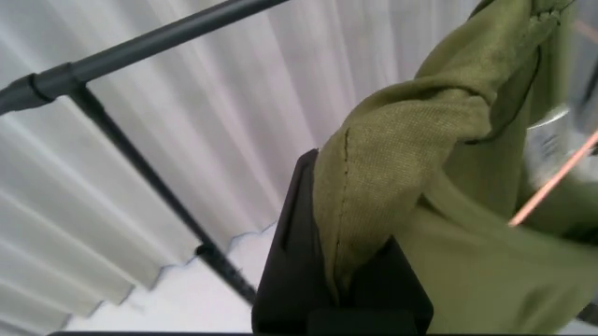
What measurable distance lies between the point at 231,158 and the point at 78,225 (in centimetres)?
64.8

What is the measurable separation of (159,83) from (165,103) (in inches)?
2.76

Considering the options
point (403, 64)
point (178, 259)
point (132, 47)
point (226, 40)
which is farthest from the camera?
point (178, 259)

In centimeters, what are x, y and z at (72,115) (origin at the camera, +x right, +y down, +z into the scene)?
(-69.9, -17.0, 93.2)

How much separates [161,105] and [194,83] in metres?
0.140

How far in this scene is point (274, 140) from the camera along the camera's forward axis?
48.29 inches

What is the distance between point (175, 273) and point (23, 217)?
0.652 metres

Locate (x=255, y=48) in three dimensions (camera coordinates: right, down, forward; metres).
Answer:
(-0.134, -0.395, 0.978)

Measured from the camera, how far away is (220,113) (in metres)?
1.085

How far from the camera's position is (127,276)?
1.366m

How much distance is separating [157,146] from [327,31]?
0.727 m

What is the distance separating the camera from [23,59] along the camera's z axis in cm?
80.8

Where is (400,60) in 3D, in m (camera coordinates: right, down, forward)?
(0.386, -0.409, 1.123)

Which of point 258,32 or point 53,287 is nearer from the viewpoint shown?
point 258,32

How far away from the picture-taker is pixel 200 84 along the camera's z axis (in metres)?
1.002

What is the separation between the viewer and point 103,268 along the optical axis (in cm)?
134.5

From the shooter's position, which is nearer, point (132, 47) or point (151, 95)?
point (132, 47)

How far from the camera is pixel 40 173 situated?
1.025 m

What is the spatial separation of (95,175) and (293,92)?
2.538ft

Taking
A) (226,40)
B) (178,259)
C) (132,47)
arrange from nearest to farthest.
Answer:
1. (132,47)
2. (226,40)
3. (178,259)

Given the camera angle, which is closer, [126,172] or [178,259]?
[126,172]

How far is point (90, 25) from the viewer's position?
0.822 m

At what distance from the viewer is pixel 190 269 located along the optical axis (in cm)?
147.4
